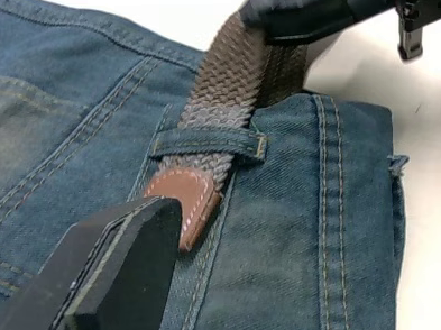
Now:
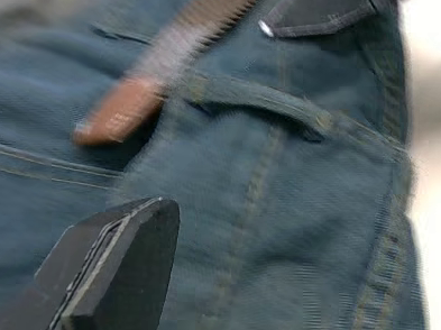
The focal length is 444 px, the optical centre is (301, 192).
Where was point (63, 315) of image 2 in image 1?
on the gripper
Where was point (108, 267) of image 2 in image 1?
on the gripper
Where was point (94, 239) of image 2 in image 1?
on the gripper
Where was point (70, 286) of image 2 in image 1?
on the gripper
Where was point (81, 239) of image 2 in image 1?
on the gripper
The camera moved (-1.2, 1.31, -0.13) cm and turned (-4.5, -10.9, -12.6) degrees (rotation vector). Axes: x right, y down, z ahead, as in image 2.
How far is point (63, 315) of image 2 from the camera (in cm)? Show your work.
Same point in image 1: it moves with the camera, so can't triangulate
Depth by eye ≈ 5.8 cm
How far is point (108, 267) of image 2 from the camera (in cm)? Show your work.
Same point in image 1: it moves with the camera, so can't triangulate
Depth by eye ≈ 6.6 cm
